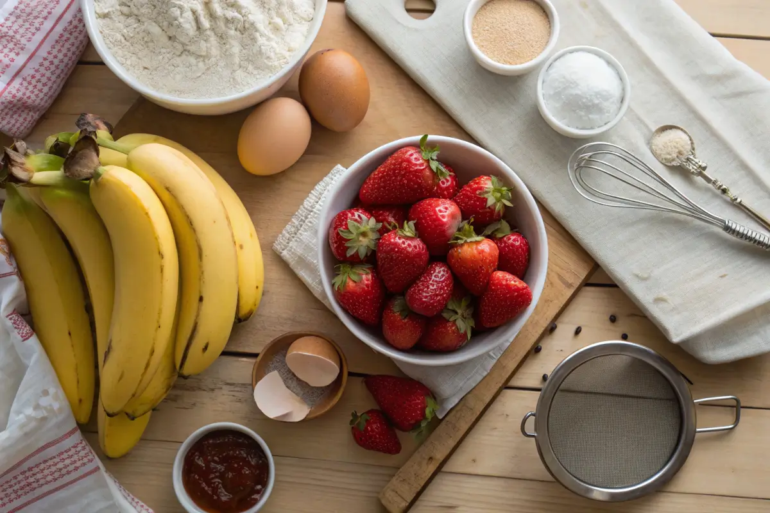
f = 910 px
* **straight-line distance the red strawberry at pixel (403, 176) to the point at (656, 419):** 0.267m
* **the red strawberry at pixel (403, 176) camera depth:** 0.601m
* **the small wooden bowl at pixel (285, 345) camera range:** 0.679m
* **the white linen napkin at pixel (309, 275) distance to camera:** 0.685m
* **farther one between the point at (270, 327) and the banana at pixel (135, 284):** the point at (270, 327)
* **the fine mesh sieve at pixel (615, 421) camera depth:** 0.680m
